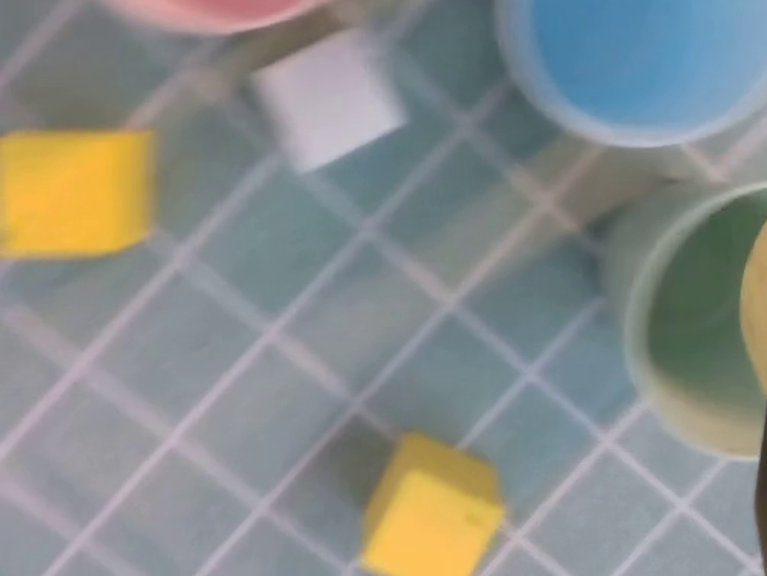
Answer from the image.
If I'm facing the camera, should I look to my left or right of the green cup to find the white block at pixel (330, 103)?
right

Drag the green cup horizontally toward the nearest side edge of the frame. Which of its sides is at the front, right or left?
right

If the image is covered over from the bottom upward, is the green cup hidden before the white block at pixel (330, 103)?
yes

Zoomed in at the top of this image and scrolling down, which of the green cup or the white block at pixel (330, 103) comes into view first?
the white block

